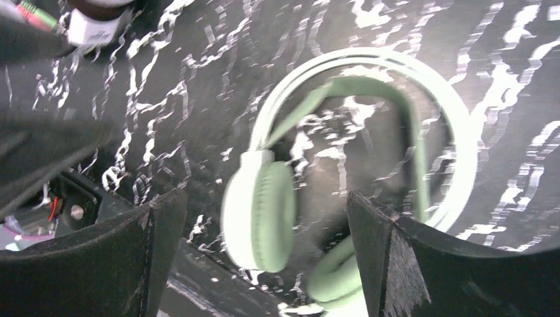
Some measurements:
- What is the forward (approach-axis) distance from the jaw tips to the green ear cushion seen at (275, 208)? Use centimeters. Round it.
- about 4 centimeters
